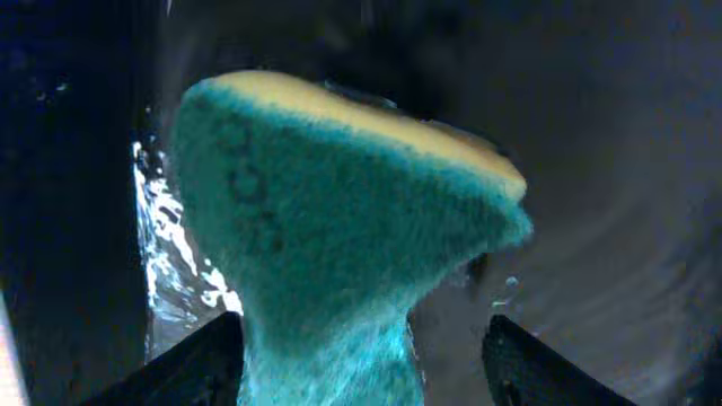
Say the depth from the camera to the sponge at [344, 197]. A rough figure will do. Its depth is about 0.06 m.
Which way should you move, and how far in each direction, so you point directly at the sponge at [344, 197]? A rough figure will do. 0.00 m left and 0.04 m up, then it's aligned.
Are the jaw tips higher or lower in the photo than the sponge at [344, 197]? The jaw tips are lower in the photo.
